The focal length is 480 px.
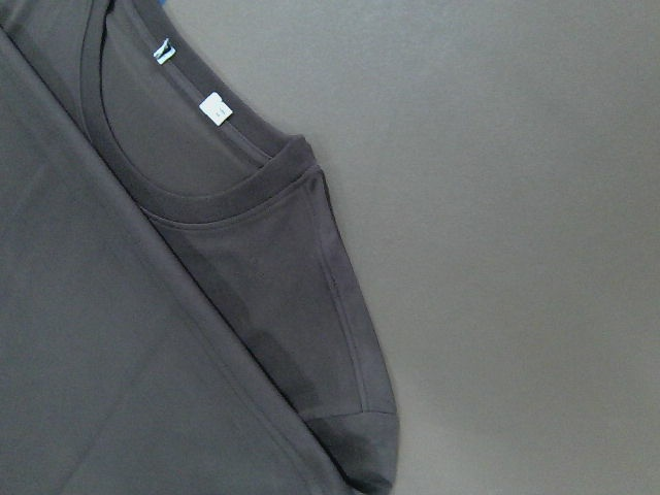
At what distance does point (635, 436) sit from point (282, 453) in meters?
0.174

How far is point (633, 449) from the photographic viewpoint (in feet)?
0.695

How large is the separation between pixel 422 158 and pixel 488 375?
0.113 meters

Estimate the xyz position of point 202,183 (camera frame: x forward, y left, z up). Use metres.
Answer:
(0.285, 0.077, 0.038)

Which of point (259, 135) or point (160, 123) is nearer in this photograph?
point (259, 135)

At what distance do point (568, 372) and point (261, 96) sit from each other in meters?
0.215

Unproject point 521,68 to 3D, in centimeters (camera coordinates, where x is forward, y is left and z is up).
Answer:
(22.7, -9.1, 8.5)

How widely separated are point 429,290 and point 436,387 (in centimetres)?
4.9

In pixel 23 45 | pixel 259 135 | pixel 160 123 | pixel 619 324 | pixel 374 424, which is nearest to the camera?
pixel 619 324

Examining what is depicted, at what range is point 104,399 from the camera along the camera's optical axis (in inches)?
12.26

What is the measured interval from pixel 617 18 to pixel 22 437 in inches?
17.30

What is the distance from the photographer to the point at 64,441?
323mm

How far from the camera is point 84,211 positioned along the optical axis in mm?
316

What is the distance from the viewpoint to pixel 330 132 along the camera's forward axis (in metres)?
0.260

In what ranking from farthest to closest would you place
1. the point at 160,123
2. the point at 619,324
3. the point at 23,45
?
the point at 23,45 → the point at 160,123 → the point at 619,324

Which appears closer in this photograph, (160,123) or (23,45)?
(160,123)

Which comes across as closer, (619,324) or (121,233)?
(619,324)

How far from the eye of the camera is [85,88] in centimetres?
31.6

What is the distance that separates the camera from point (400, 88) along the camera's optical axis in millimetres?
247

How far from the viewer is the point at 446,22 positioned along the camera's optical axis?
239mm

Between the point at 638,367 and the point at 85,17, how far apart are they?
380mm

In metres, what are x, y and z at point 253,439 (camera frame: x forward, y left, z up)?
(0.272, 0.045, -0.111)

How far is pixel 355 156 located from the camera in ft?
0.837
